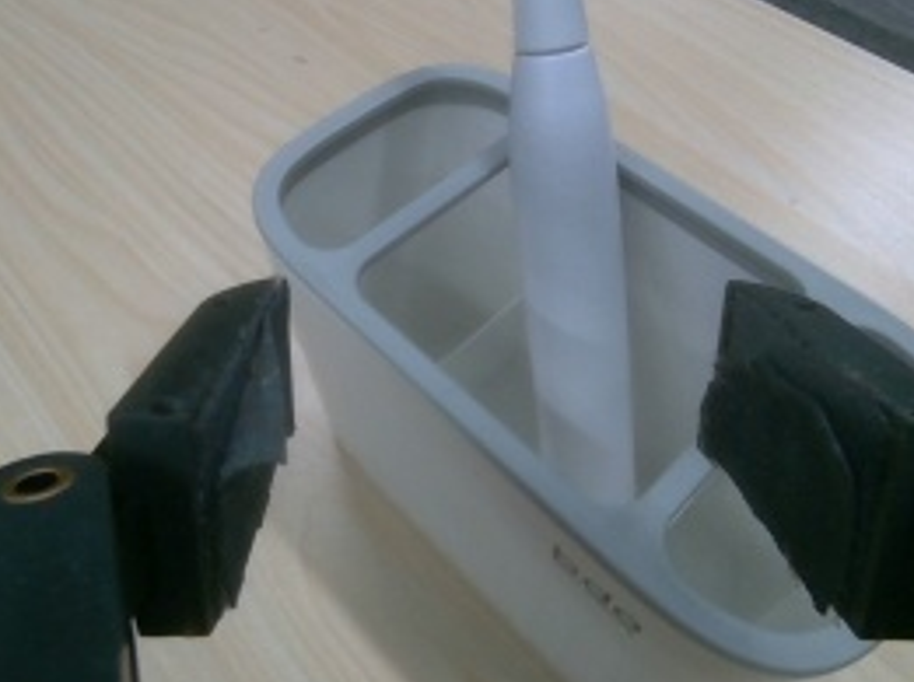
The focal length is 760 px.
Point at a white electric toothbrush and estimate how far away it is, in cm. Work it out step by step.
Location: (565, 176)
Opposite edges: (512, 185), (617, 178)
Apparent size = sqrt((617 - 512)^2 + (185 - 178)^2) = 105 px
Actual size ≈ 2.3 cm
Distance = focal length * actual size / apparent size = 760 * 2.3 / 105 = 16.6 cm
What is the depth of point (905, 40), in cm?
135.0
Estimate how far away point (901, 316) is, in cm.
28.3
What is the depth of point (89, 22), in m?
0.393
